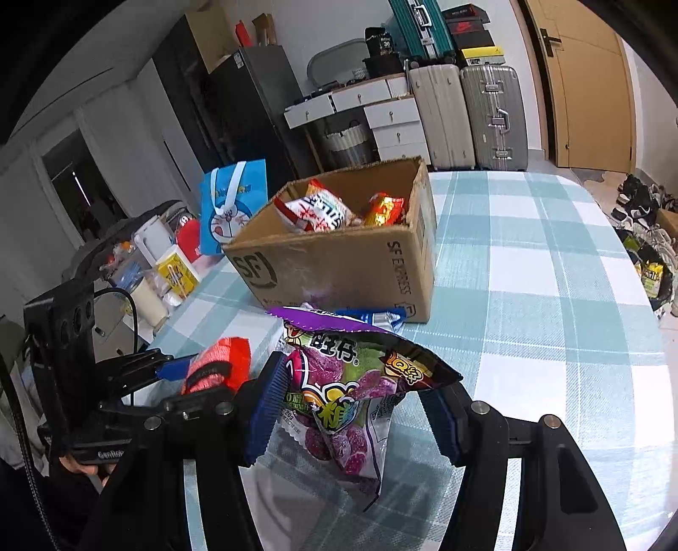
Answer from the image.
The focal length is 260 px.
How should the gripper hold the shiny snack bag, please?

Gently, without crushing or tearing it

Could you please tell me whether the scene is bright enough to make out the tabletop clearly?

Yes, the tabletop is well lit and its checked pattern is easy to see.

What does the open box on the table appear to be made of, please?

It appears to be made of brown corrugated cardboard.

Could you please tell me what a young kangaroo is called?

A joey

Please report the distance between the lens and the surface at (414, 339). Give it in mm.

approx. 224mm

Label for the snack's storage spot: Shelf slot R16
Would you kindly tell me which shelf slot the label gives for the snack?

The label gives shelf slot R16.

